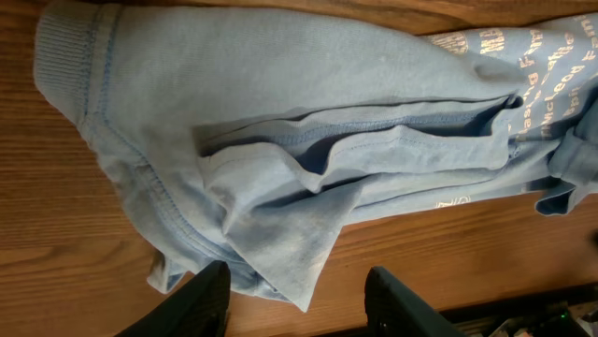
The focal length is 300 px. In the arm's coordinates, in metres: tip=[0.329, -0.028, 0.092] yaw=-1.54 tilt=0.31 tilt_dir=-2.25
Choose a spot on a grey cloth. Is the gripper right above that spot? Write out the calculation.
Grey cloth: pixel (281, 125)
Spot straight below the gripper: (265, 151)
Error right in the image ≈ 0.011 m
Error up in the image ≈ 0.008 m
Image right, in the arm's axes = (cos(yaw), sin(yaw)) = (cos(-1.54), sin(-1.54)) = (0.031, -1.000)
Image up, in the arm's axes = (-sin(yaw), cos(yaw)) = (1.000, 0.031)
Move = error right × image right + error up × image up = 0.011 × (0.031, -1.000) + 0.008 × (1.000, 0.031) = (0.008, -0.011) m
Target = tip + move = (0.329, -0.028) + (0.008, -0.011) = (0.337, -0.039) m
Length of the move = √(0.008² + (-0.011)²) = 0.014 m
Lined up (within 0.02 m)? 0.014 < 0.02, so yes
